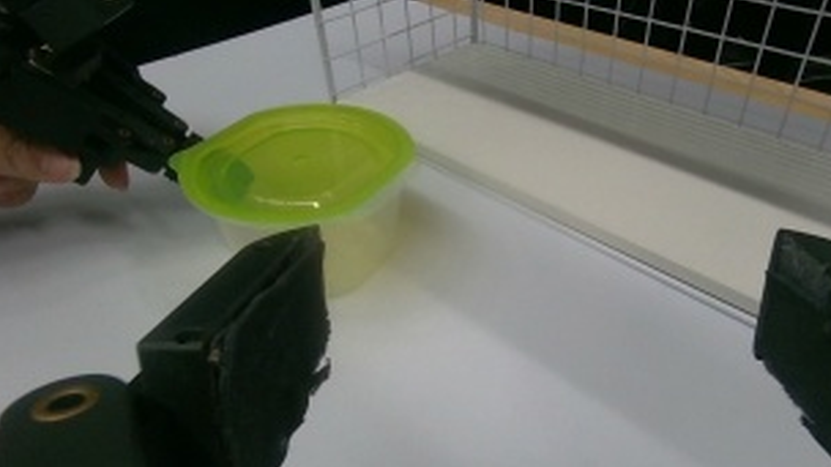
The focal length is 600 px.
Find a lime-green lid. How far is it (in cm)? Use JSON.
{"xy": [302, 162], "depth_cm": 32.3}
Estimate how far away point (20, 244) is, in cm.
32.8
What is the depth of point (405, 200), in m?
0.358
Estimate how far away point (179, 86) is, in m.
0.488
